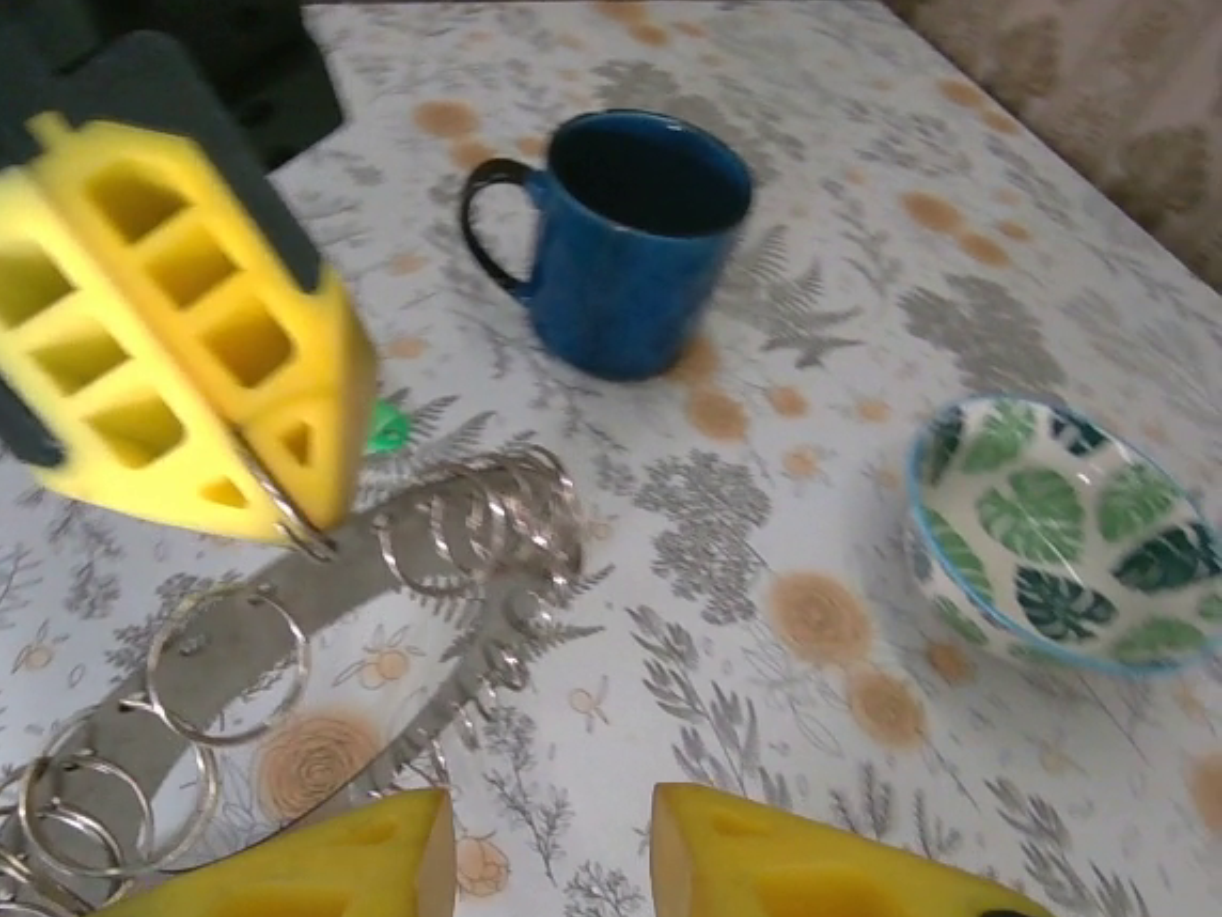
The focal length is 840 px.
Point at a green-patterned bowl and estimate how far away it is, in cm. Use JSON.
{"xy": [1062, 531], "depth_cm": 35.0}
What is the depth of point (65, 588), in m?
0.285
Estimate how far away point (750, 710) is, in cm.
30.0
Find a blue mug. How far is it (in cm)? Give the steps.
Pixel: (633, 231)
Endpoints: (481, 165), (715, 288)
Size in pixels = sqrt((715 - 481)^2 + (288 - 165)^2) = 264 px
True size: about 10.8 cm
Depth = focal length * true size / size in pixels = 840 * 10.8 / 264 = 34.4 cm
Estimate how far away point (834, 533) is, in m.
0.355
